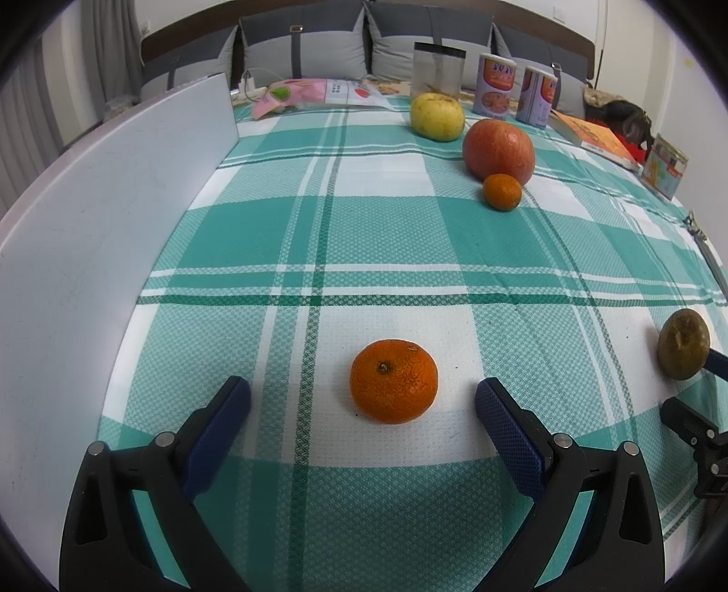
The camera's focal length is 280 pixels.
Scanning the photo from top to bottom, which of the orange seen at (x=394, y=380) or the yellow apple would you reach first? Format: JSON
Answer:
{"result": "the yellow apple"}
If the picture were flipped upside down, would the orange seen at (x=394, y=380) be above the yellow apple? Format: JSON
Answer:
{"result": "yes"}
